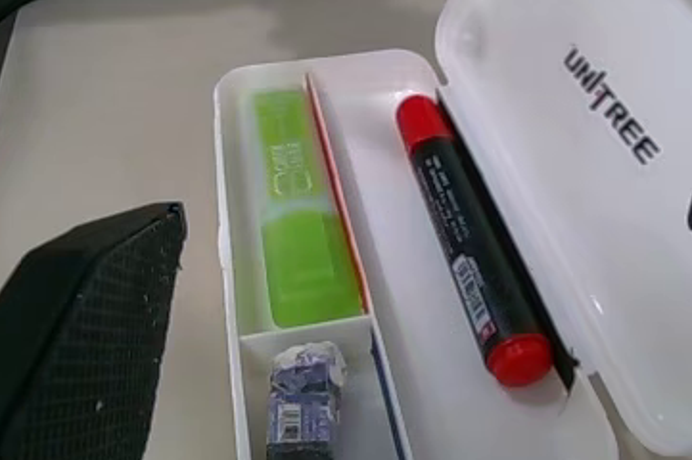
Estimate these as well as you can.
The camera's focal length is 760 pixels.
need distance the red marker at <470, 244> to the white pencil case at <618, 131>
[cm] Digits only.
5.3

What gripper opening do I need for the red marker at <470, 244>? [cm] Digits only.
1.6

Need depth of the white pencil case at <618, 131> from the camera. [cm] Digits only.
20.6

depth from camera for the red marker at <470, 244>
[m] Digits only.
0.223

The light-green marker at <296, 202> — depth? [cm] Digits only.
23.9

